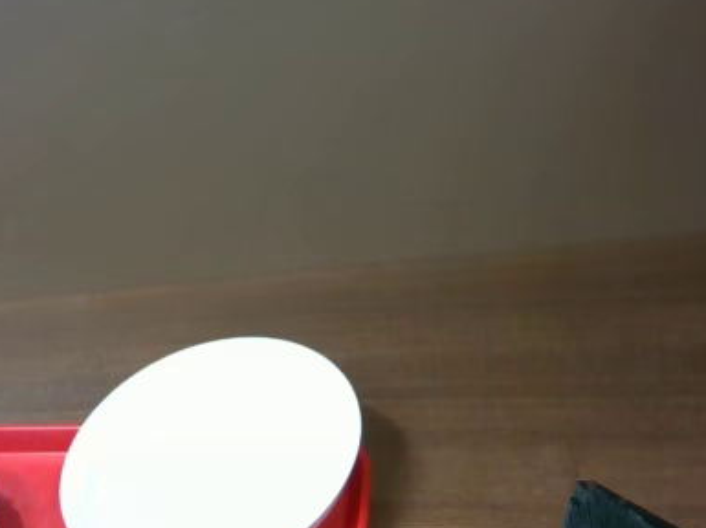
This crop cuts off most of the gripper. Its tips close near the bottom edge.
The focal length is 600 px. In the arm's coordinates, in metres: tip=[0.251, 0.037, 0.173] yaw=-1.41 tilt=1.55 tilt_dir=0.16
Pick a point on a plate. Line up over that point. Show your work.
Plate: at (211, 457)
Where the gripper would land: below the picture
Offset right in the picture ≈ -0.075 m
Offset up in the picture ≈ 0.228 m
Picture right, in the arm's axes = (cos(yaw), sin(yaw)) = (cos(-1.41), sin(-1.41)) = (0.160, -0.987)
Picture up, in the arm's axes = (-sin(yaw), cos(yaw)) = (0.987, 0.160)
Move = offset right × picture right + offset up × picture up = -0.075 × (0.160, -0.987) + 0.228 × (0.987, 0.160) = (0.213, 0.111) m
Target = tip + move = (0.251, 0.037) + (0.213, 0.111) = (0.464, 0.148) m
Distance to move = √(0.213² + 0.111²) = 0.240 m
Lined up before moving (within 0.02 m)? 0.240 ≥ 0.02, so no
